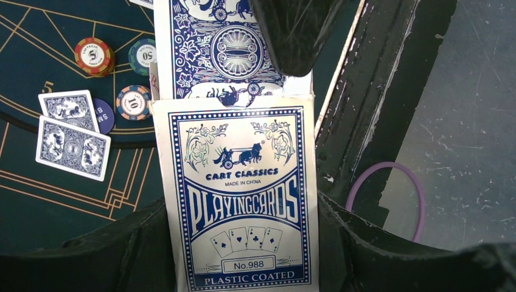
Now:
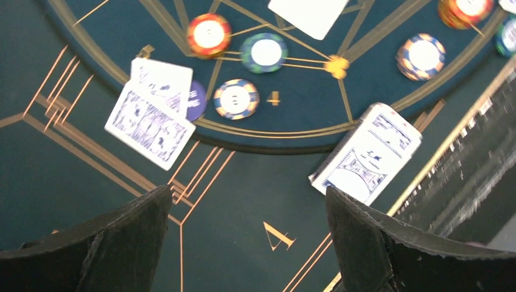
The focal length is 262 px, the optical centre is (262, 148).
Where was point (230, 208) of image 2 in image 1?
hidden
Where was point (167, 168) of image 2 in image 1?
[101, 180]
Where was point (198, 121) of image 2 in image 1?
[112, 132]
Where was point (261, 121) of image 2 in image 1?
hidden
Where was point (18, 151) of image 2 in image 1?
out of view
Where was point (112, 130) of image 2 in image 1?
[43, 161]
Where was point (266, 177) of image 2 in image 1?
hidden
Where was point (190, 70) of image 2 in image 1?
[88, 91]
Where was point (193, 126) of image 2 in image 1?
[109, 137]
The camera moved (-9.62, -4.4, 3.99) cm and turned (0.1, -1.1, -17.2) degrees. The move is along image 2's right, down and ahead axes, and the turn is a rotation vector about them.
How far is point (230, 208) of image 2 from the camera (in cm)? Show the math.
In image 1: hidden, so can't triangulate
Estimated depth ≈ 30.8 cm
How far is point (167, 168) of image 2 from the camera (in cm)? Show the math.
In image 1: (101, 180)
Lens distortion: small
With the camera's turn undone = (101, 180) rotated by (-0.1, 1.1, 17.2) degrees = (105, 132)
Parallax in x = 105 − 167 = -62 px
Pixels from centre = 105 − 262 = -157 px
Depth = (focal length × move right − pixels from centre × move ahead) / parallax = (262 × (-9.62) − (-157) × 3.99) / (-62) = (-2520.44 − (-626.43)) / (-62) = -1894.01 / (-62) = 30.5 cm
